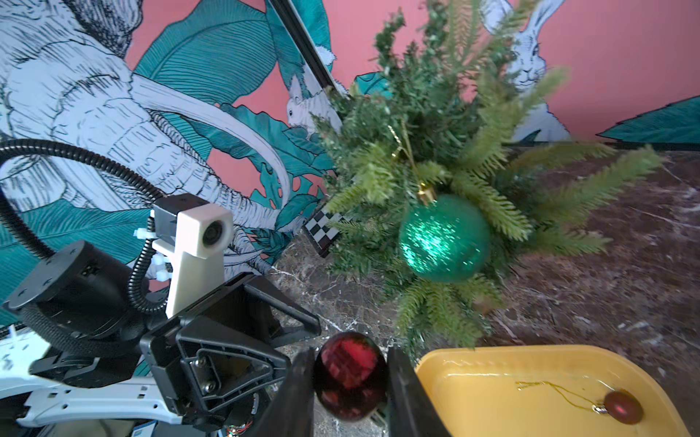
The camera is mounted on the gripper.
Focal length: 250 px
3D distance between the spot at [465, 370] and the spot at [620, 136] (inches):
18.2
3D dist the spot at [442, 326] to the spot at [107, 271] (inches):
10.8
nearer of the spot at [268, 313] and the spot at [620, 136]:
spot at [268, 313]
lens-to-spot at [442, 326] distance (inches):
7.7
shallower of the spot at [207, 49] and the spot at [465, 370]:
spot at [465, 370]
